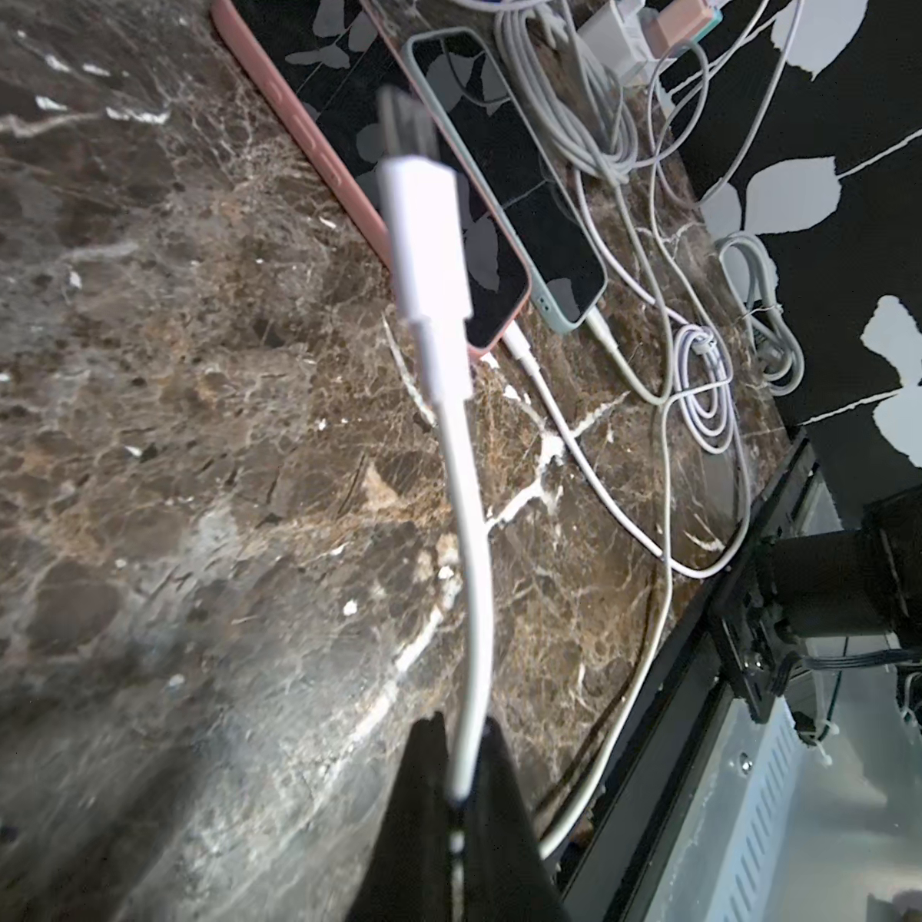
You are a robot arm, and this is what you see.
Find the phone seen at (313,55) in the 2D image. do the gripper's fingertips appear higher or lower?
lower

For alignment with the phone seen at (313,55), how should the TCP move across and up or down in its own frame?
5.2 cm to the left, 12.2 cm up

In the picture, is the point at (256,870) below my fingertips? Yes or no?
yes

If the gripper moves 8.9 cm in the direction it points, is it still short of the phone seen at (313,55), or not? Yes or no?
yes

